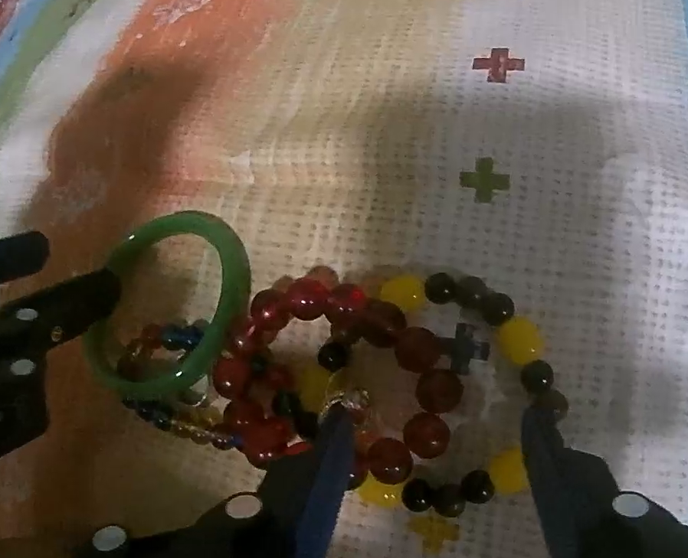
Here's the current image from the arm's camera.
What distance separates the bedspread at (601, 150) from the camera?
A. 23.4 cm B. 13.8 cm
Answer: B
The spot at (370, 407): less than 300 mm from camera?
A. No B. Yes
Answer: B
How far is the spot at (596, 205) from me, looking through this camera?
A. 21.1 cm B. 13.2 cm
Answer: B
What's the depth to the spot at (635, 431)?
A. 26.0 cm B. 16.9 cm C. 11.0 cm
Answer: C
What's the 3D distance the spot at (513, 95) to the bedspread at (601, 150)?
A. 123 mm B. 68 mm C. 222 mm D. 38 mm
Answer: D
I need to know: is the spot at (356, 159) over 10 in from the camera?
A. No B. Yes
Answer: A
